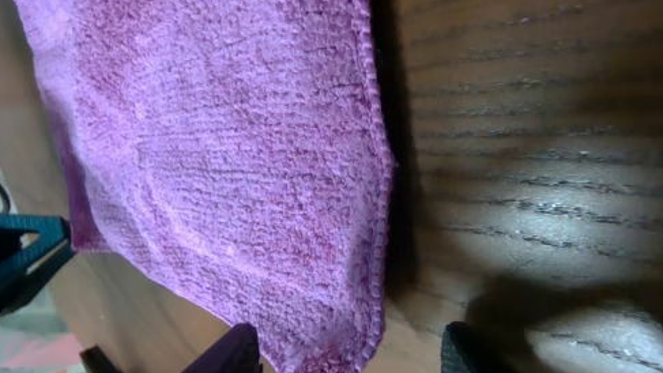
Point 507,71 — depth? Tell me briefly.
Point 507,71 sits about 70 mm away.
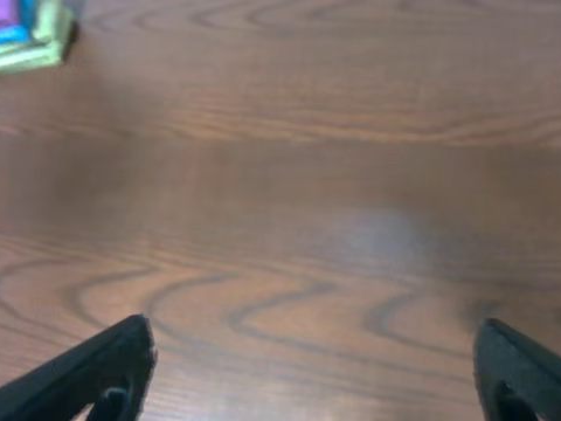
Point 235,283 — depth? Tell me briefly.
Point 235,283 sits about 404 mm away.
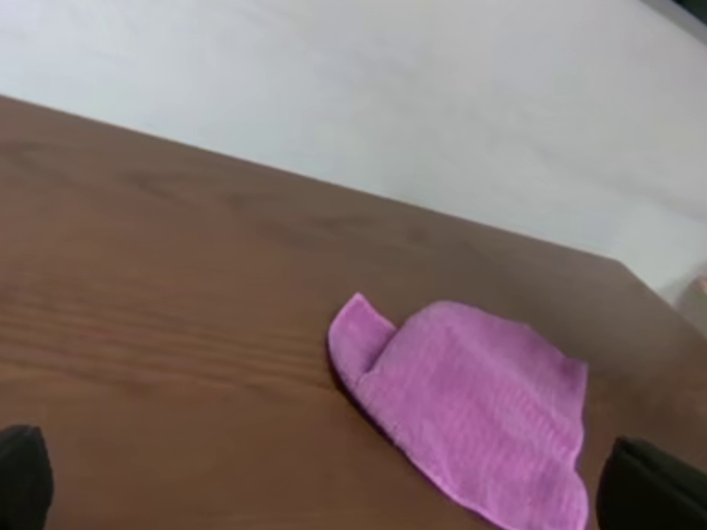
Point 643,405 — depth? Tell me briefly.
Point 643,405 sits about 657 mm away.
